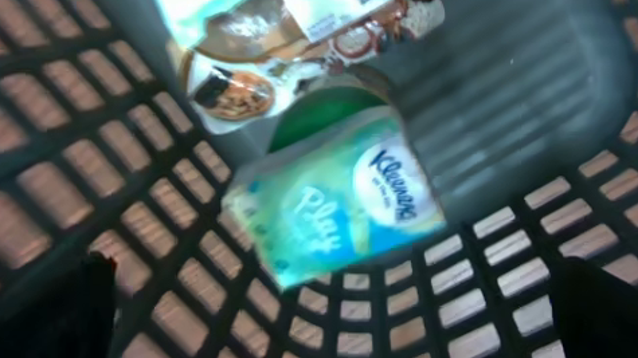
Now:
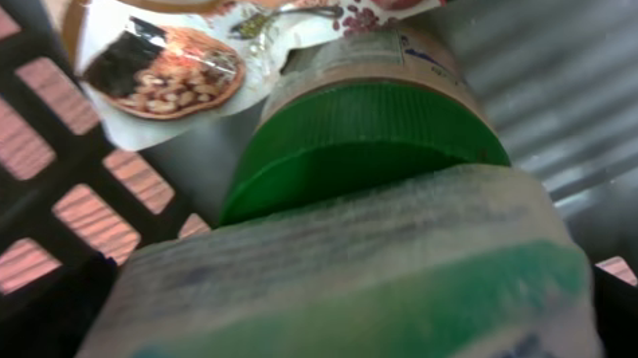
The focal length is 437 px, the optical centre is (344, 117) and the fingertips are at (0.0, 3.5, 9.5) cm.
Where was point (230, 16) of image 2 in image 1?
[267, 64]
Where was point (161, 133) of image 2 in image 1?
[231, 126]
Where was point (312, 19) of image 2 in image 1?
[309, 64]
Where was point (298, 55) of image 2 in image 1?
[303, 84]
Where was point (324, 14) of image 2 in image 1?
[316, 61]
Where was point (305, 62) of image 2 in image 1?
[307, 87]
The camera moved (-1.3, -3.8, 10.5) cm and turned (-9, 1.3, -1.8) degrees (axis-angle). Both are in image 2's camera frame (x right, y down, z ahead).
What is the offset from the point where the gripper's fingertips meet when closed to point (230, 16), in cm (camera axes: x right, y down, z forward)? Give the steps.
Match in image 1: (267, 64)
Lens distortion: small
Without the rotation = (267, 64) rotated by (9, -1.3, 1.8) degrees = (257, -11)
Parallax in x = 257 - 230 = 27 px
Pixels from centre = 257 - 344 = -87 px
Depth = (focal length * move right - pixels from centre * move ahead) / parallax = (437 * (-1.3) - (-87) * 10.5) / 27 = (-568.1 - (-913.5)) / 27 = 345.4 / 27 = 12.8 cm
Right of the camera = (x - centre x) * depth / focal length = (230 - 344) * 12.8 / 437 = -3.3 cm
Down from the camera = (y - centre y) * depth / focal length = (16 - 117) * 12.8 / 437 = -3.0 cm
From the fingertips = (right, down, depth) - fingertips = (-3.3, -3.0, 12.8) - (0.0, 3.5, 9.5) = (-3.3, -6.5, 3.3) cm
Would the fingertips close on that exact spot? no
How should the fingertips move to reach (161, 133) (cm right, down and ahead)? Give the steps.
Match in image 1: (231, 126)
Lens distortion: small
Without the rotation = (231, 126) rotated by (9, -1.3, 1.8) degrees = (220, 53)
Parallax in y = 53 - 133 = -80 px
Pixels from centre = 53 - 117 = -64 px
Depth = (focal length * move down - pixels from centre * move ahead) / parallax = (437 * (-3.8) - (-64) * 10.5) / (-80) = (-1660.6 - (-672)) / (-80) = -988.6 / (-80) = 12.4 cm
Right of the camera = (x - centre x) * depth / focal length = (161 - 344) * 12.4 / 437 = -5.2 cm
Down from the camera = (y - centre y) * depth / focal length = (133 - 117) * 12.4 / 437 = 0.5 cm
From the fingertips = (right, down, depth) - fingertips = (-5.2, 0.5, 12.4) - (0.0, 3.5, 9.5) = (-5.2, -3.0, 2.9) cm
Would the fingertips close on that exact spot? no
